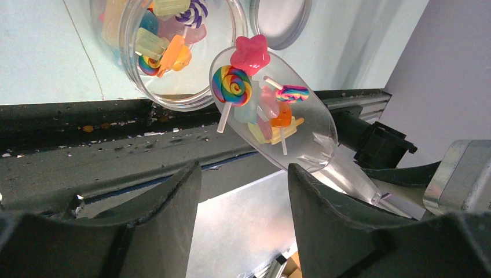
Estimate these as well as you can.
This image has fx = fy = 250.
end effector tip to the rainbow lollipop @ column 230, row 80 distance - 5.3 cm
